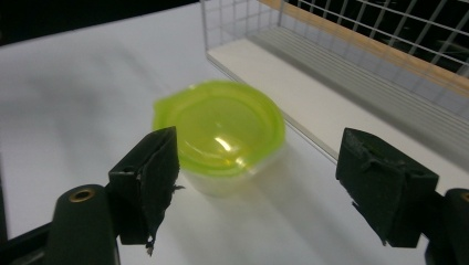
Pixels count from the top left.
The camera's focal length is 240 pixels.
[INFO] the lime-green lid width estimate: 10 cm
